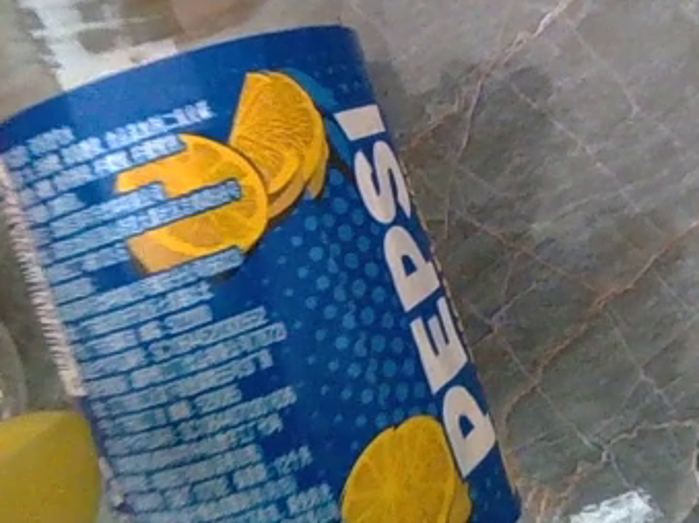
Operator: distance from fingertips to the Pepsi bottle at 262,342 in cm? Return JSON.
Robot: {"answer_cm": 2.5}
